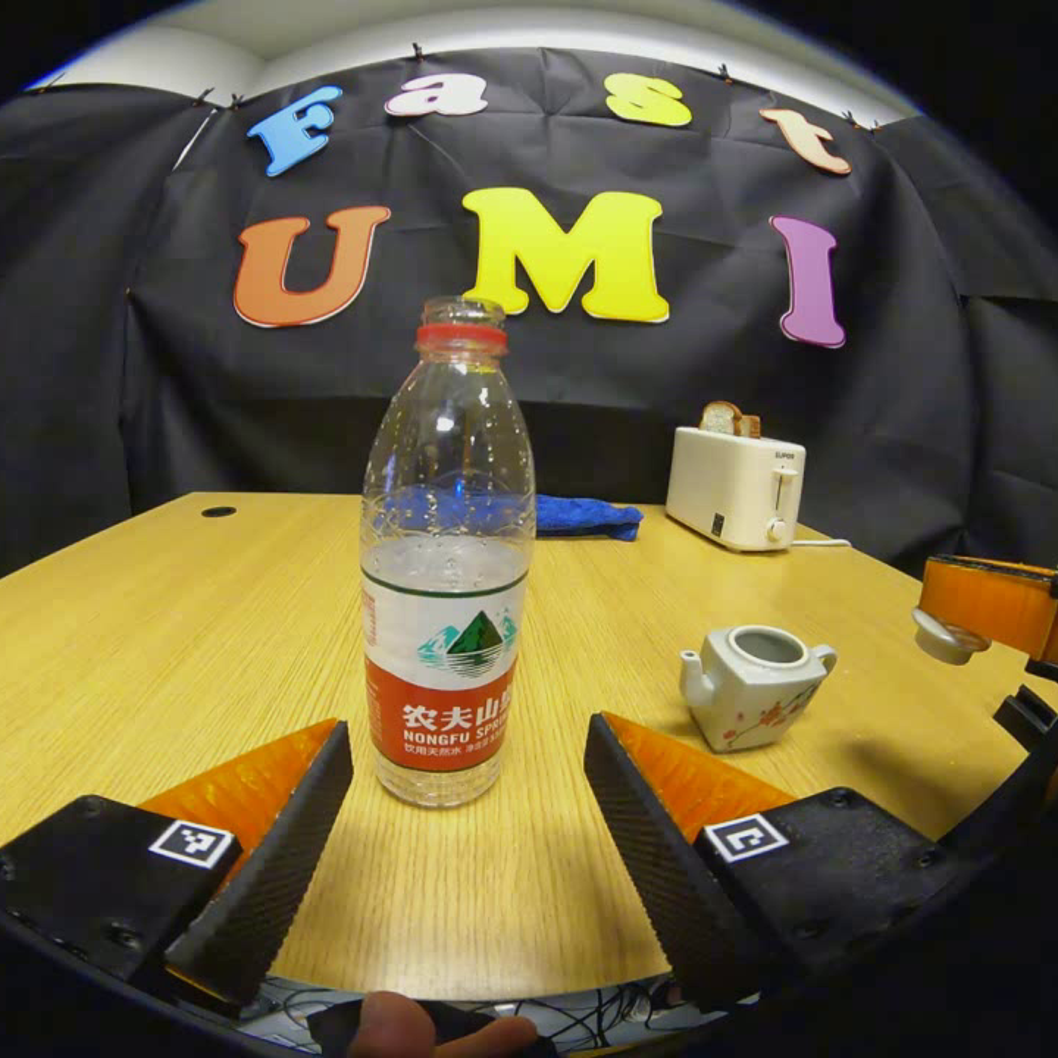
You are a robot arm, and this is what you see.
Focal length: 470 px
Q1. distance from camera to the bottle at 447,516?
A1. 13.6 cm

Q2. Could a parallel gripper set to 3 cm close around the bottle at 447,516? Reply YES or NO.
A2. NO

